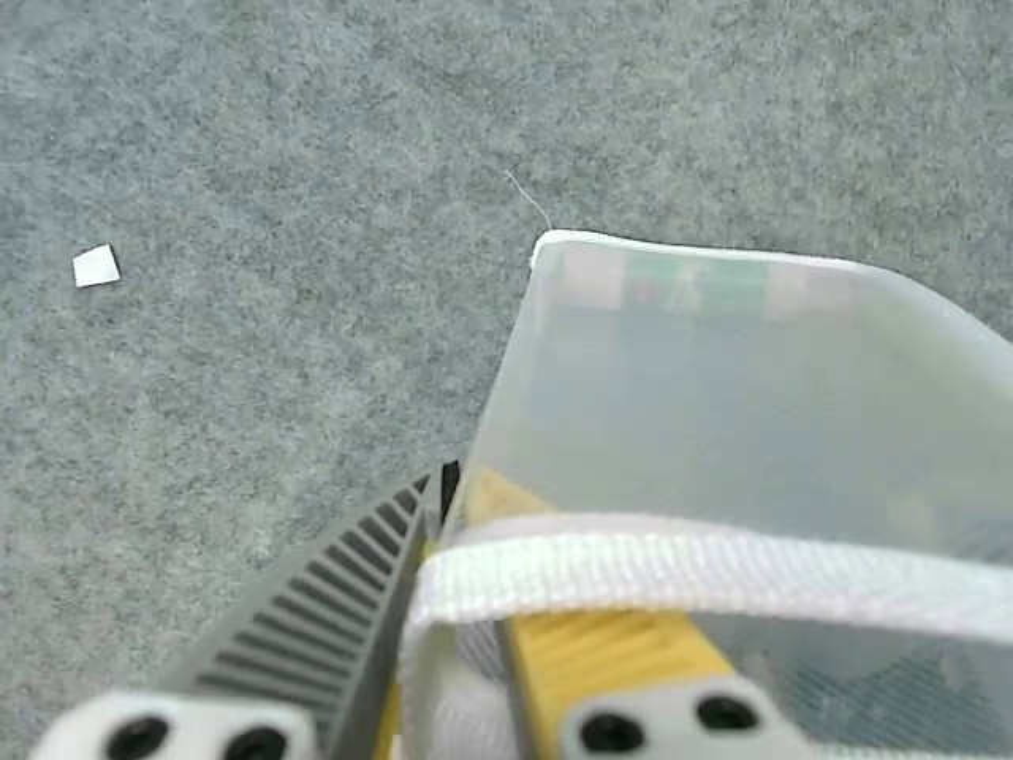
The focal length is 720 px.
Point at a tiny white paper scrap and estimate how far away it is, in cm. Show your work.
Location: (97, 268)
Edge pixels: (73, 270), (115, 261)
Size in the image = sqrt((115 - 73)**2 + (270 - 261)**2) = 43 px
True size ~ 1.5 cm
Depth = focal length * true size / size in the image = 720 * 1.5 / 43 = 25.1 cm
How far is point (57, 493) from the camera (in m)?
0.262
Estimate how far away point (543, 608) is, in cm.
7.0
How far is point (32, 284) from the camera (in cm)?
25.3
